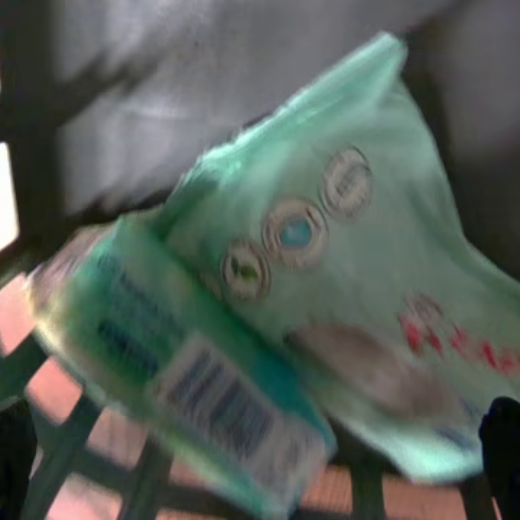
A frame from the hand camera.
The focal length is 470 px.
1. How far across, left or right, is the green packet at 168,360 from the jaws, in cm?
1.6 centimetres to the left
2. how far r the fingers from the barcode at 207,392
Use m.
0.011 metres
